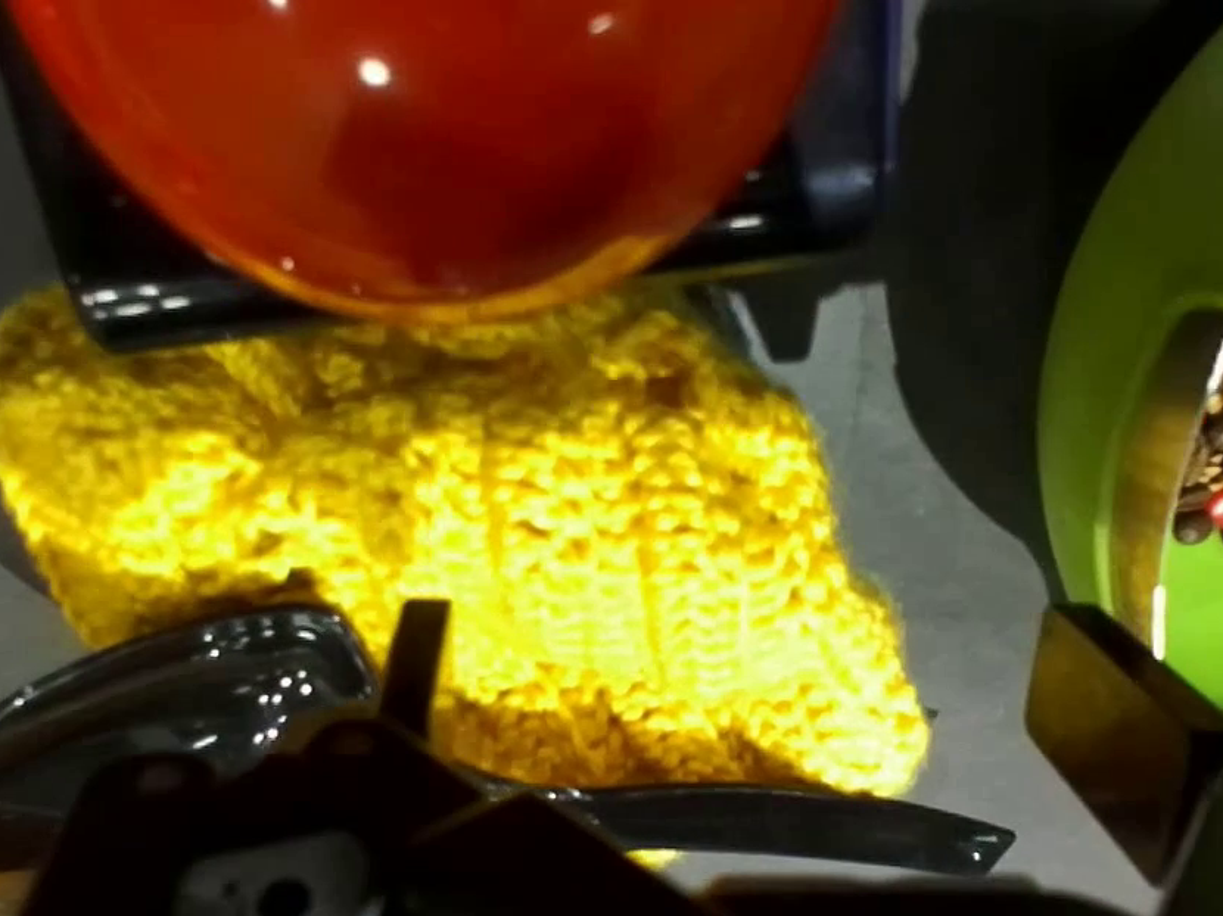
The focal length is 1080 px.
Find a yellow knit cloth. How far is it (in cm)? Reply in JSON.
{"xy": [542, 469], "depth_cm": 18.2}
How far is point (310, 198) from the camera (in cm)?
11.2
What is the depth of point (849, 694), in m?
0.230
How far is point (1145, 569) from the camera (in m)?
0.166
